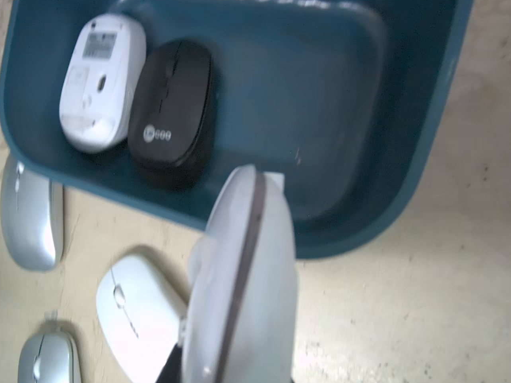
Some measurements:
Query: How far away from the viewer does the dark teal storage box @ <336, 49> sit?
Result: 179 millimeters
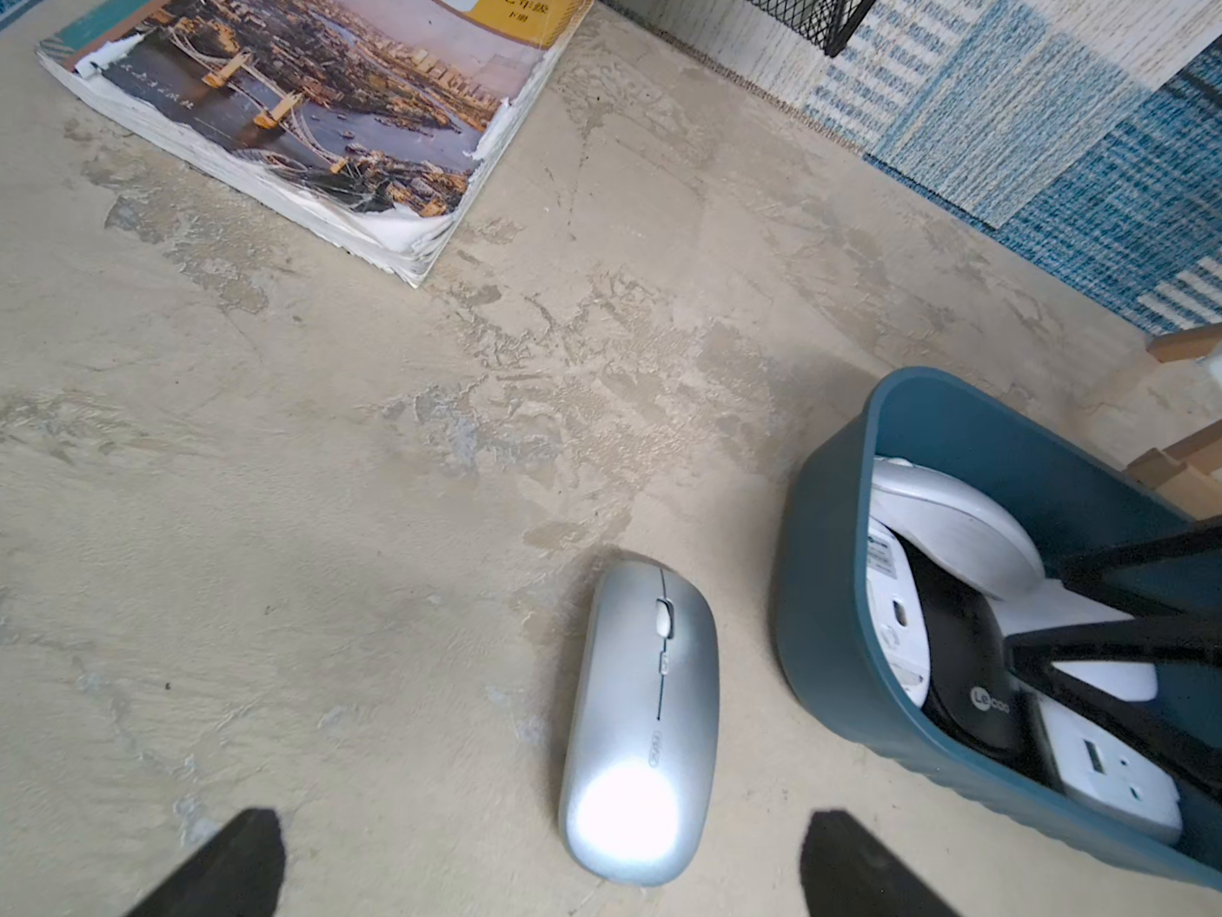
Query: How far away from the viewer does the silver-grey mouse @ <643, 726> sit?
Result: 204 millimeters
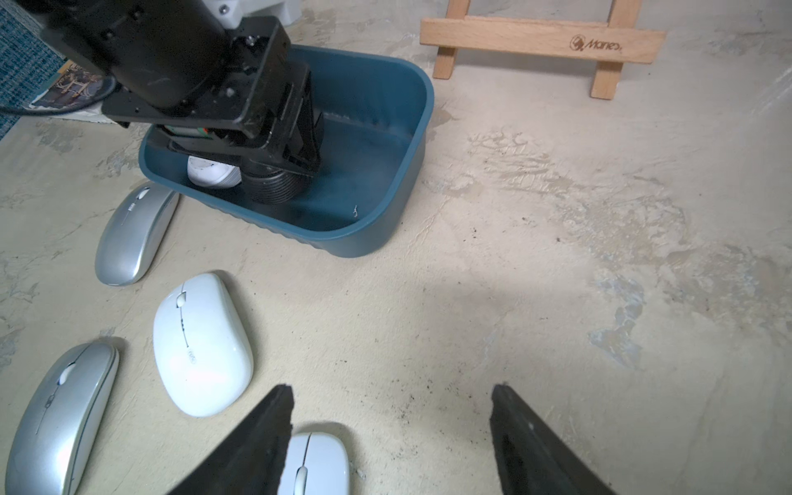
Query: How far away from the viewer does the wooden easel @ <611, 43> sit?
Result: 221 millimeters
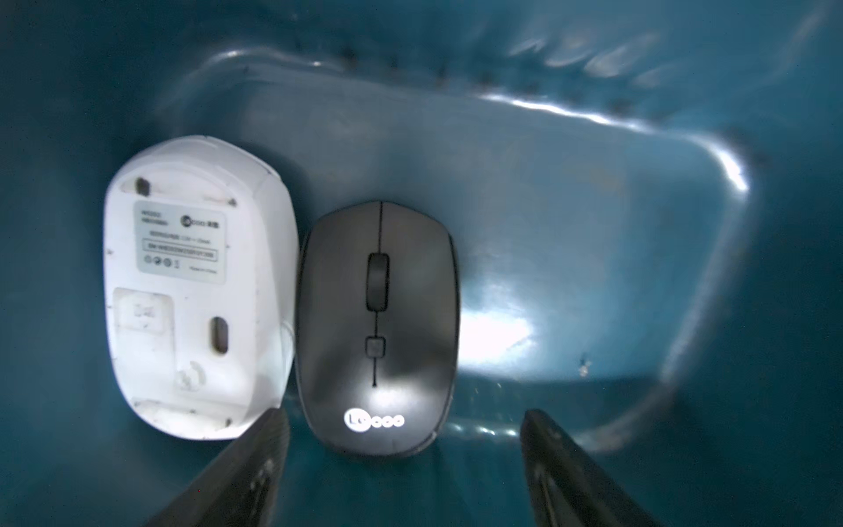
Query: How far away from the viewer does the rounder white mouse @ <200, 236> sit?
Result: 80 millimeters
